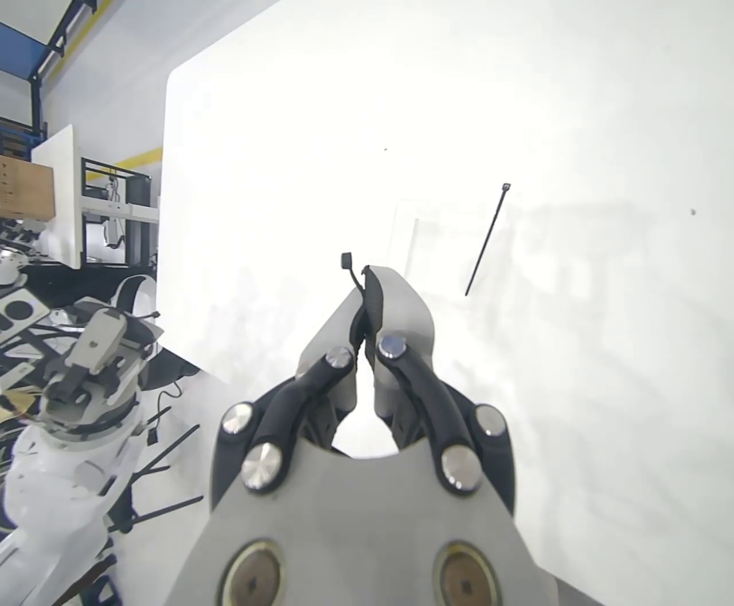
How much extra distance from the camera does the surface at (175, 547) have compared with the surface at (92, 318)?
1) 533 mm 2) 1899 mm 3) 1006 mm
2
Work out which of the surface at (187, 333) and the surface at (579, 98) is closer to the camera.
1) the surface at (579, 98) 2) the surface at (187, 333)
1
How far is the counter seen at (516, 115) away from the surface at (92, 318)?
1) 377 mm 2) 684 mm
1
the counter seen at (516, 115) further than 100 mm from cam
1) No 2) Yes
2
